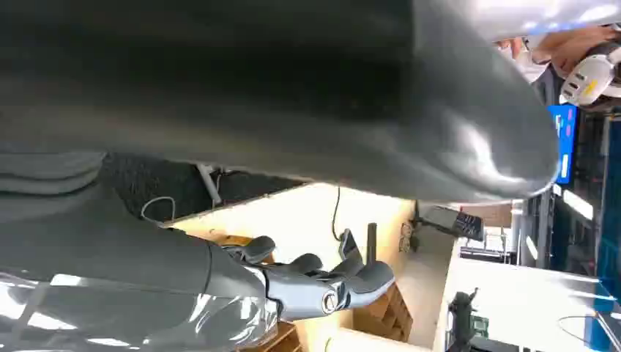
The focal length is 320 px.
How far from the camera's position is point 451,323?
38.21 inches

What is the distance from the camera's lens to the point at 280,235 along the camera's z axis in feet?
1.666

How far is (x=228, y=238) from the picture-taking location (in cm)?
39.0

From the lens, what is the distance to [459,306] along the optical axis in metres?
0.989

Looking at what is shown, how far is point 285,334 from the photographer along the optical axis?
392 millimetres

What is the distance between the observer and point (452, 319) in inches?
38.42

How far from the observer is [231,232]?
396mm
